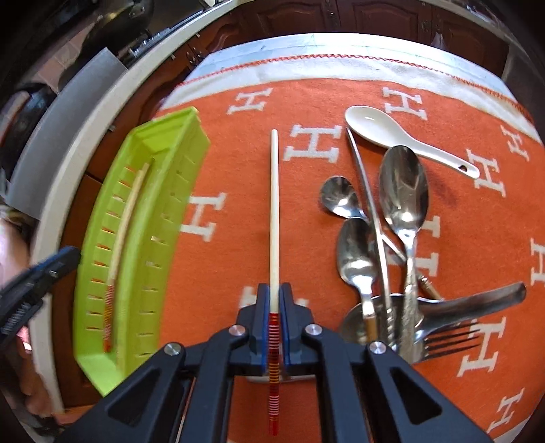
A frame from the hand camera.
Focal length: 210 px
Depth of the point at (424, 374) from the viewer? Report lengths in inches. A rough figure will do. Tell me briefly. Estimated at 4 inches.
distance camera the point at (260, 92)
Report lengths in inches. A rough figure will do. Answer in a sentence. The depth is 8 inches.
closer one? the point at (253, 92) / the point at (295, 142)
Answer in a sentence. Pretty sure it's the point at (295, 142).
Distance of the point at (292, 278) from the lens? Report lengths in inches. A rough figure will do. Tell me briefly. Estimated at 5 inches.
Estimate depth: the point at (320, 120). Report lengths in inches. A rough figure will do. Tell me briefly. Depth: 7 inches.
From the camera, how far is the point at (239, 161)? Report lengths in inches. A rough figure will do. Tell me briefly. Approximately 7 inches.
